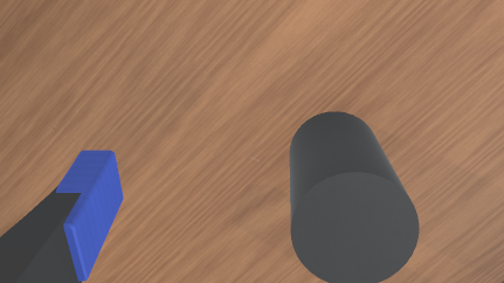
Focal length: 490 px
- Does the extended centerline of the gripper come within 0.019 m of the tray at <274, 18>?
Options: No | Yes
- No
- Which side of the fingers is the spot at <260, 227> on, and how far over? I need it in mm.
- left by 16 mm
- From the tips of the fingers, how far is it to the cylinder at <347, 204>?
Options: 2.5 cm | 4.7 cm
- 2.5 cm
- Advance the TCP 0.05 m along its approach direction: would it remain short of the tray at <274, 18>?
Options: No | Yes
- No
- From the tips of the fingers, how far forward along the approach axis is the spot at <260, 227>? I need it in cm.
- 1.8 cm
